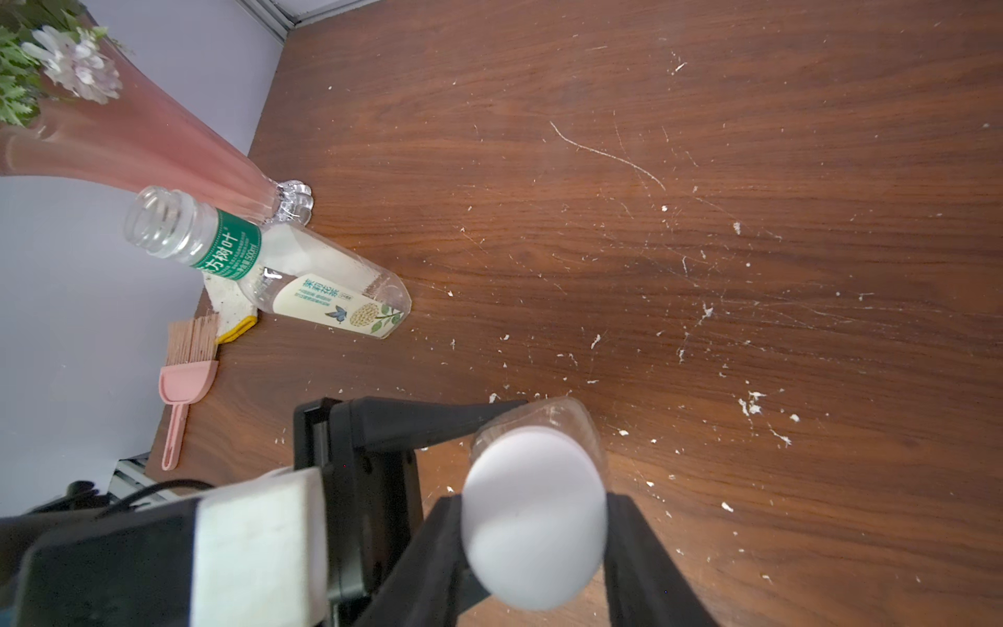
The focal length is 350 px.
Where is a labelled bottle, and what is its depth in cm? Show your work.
Position in the image: (304, 279)
Edge pixels: (250, 300), (288, 222)
Span in the image = √((288 - 250)² + (300 - 222)²) = 87 px
Real span ≈ 6.3 cm
Distance from the camera = focal length · real span / span in the image = 350 · 6.3 / 87 = 25.3 cm
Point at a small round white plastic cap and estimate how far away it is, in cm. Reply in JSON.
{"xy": [534, 492], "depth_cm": 8.8}
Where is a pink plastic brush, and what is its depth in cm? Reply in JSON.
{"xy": [186, 375], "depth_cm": 48.1}
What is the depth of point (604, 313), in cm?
30.5
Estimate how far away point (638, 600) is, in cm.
6.7
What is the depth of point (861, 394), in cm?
23.2
